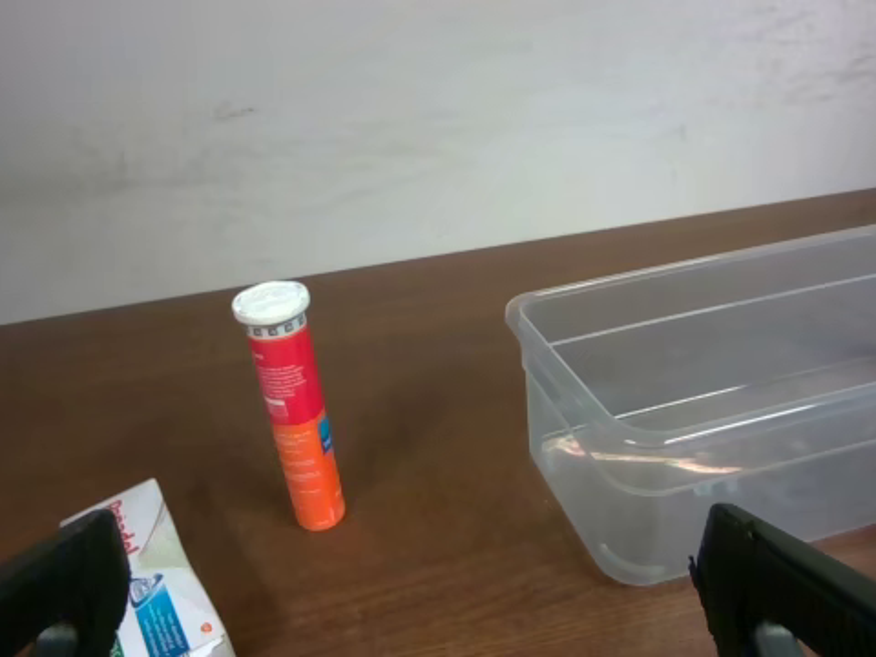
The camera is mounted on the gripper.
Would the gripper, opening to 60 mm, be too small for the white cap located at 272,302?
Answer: No.
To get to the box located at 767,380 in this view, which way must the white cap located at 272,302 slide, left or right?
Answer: Right.
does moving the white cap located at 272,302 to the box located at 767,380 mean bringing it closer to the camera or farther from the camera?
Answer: Farther.
